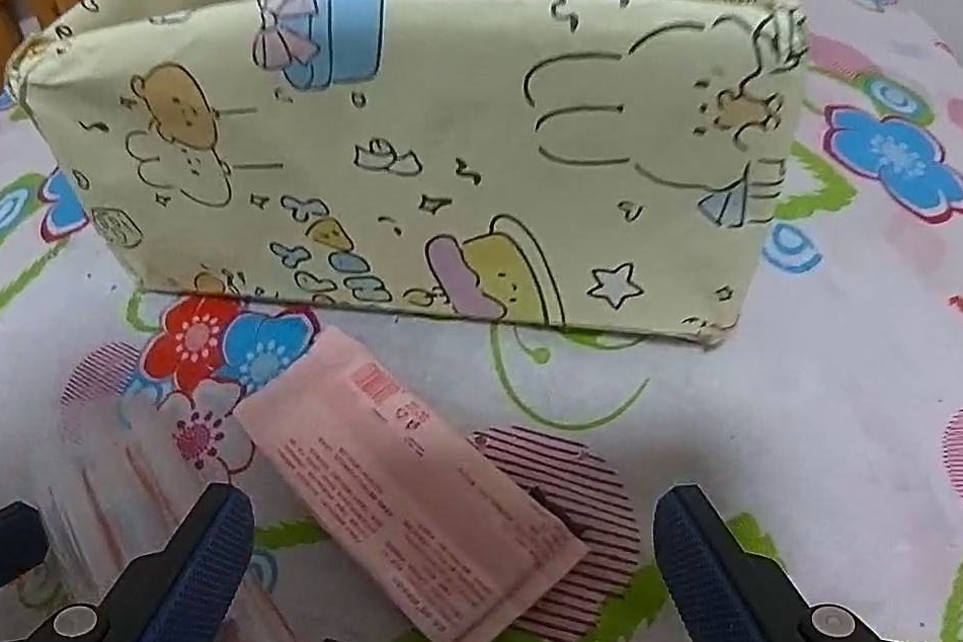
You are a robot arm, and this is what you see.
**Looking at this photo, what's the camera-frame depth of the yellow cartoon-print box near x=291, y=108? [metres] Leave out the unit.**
0.124

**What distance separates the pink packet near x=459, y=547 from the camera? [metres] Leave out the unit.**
0.131

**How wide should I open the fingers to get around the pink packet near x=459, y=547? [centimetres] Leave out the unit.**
3.8

